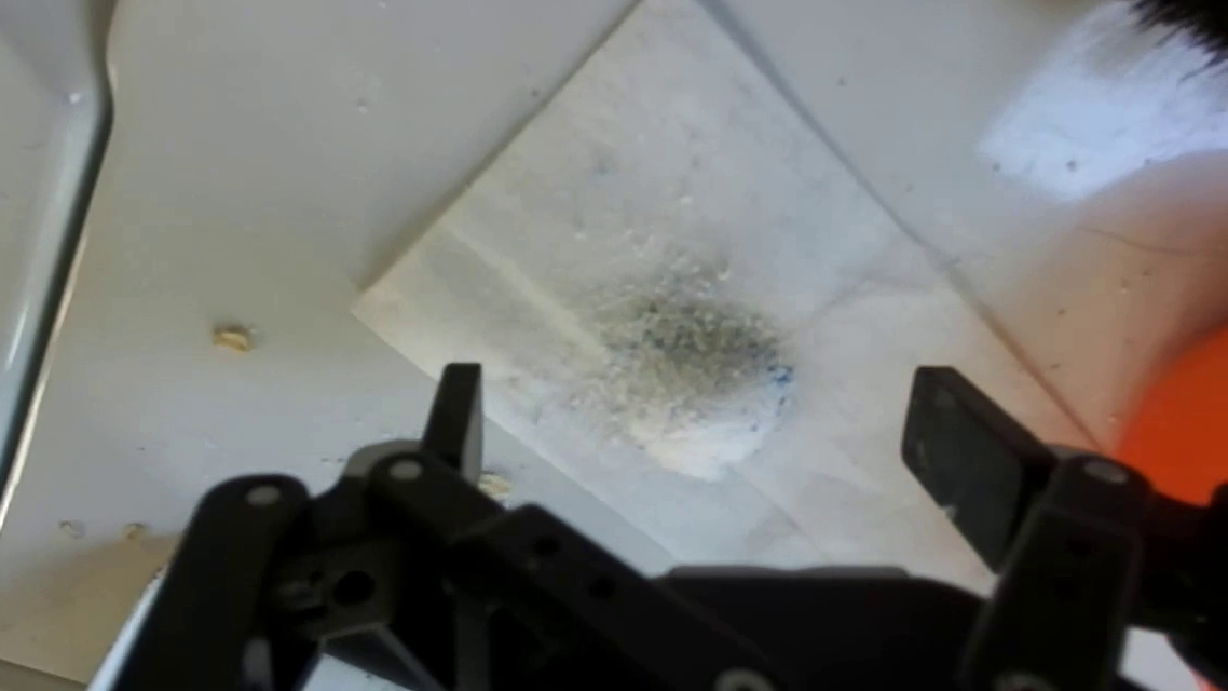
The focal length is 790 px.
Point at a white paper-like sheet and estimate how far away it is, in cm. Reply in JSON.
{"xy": [697, 306], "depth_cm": 18.1}
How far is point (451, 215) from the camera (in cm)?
16.9
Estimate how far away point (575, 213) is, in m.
0.17
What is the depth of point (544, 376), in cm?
18.7
